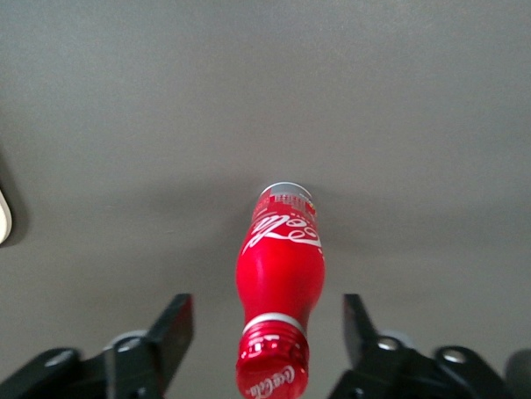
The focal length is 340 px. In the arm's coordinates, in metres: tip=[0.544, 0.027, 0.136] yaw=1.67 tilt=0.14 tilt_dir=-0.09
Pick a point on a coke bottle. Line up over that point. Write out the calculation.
Coke bottle: at (278, 269)
Going straight down, the gripper lands at: (263, 306)
Offset right in the image: about 0.007 m
Offset up in the image: about 0.016 m
Image right, in the arm's axes = (cos(yaw), sin(yaw)) = (cos(1.67), sin(1.67)) = (-0.099, 0.995)
Image up, in the arm's axes = (-sin(yaw), cos(yaw)) = (-0.995, -0.099)
Move = offset right * image right + offset up * image up = 0.007 * (-0.099, 0.995) + 0.016 * (-0.995, -0.099) = (-0.017, 0.005) m
Target = tip + move = (0.544, 0.027) + (-0.017, 0.005) = (0.527, 0.032) m
Distance to move = sqrt((-0.017)^2 + 0.005^2) = 0.018 m
Lined up before moving (within 0.02 m)? 0.018 < 0.02, so yes
